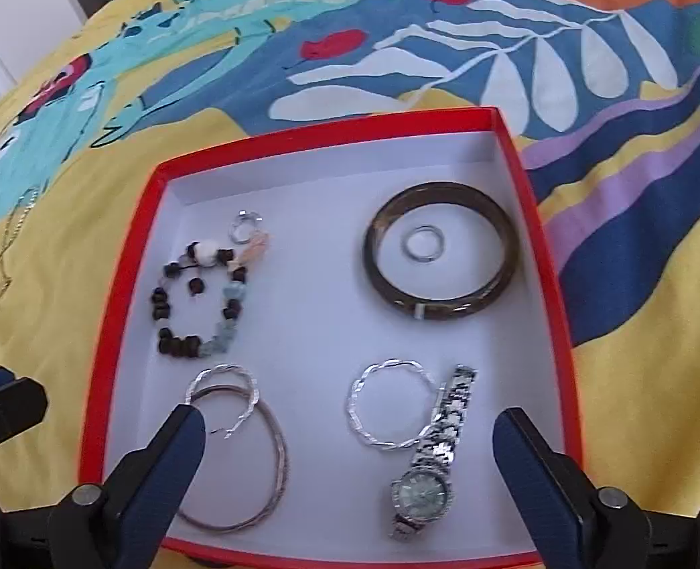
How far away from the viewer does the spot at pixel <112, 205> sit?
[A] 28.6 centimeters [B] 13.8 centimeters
[A]
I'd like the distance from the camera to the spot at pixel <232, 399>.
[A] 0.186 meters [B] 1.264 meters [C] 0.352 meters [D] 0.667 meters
[A]
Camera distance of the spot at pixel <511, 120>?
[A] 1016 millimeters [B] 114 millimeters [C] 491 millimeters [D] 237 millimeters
[D]
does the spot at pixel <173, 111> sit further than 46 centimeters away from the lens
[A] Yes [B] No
[B]
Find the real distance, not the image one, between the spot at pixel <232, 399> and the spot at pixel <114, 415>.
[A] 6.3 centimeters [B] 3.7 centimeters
[A]
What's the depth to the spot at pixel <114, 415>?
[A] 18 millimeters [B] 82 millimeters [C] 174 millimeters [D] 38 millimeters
[C]
